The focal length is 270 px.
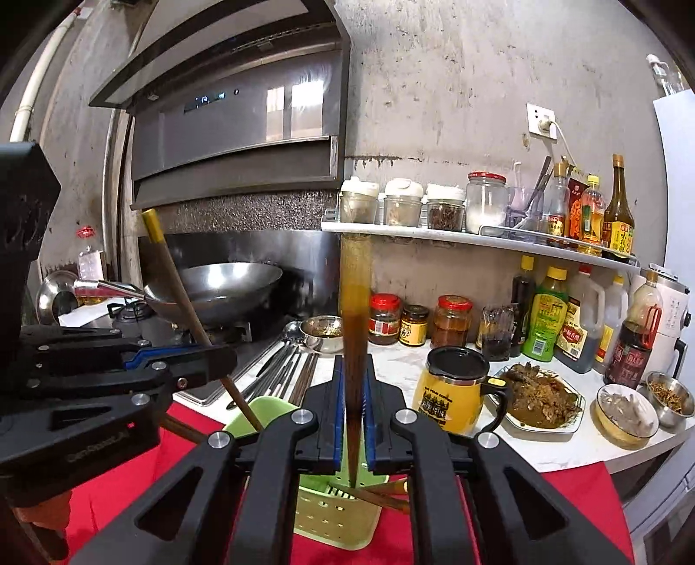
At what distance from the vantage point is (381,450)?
6.9 centimetres

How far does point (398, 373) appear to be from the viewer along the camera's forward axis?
0.537 metres

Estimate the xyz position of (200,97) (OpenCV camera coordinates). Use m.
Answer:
(-0.478, -0.633, 0.568)

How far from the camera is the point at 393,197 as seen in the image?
52.0cm

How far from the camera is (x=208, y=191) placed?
683 mm

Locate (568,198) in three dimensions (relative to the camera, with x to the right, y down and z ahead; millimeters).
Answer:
(498, -226, 428)

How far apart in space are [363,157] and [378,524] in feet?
2.331

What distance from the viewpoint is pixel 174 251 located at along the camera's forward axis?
0.835m

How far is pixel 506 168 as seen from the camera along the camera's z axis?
0.516 metres

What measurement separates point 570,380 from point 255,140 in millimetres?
1002

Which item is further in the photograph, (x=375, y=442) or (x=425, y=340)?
(x=425, y=340)

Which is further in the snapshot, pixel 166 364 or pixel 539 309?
pixel 539 309

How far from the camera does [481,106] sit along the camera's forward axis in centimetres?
47.9

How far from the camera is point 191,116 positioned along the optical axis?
59.8cm

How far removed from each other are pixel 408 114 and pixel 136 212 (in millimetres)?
1129

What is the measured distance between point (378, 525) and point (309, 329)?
45.3 cm

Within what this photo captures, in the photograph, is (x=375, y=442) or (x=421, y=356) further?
(x=421, y=356)

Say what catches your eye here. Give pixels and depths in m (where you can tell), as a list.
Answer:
- green perforated utensil holder (330, 513): 0.165 m
- blurred chopstick (354, 313)
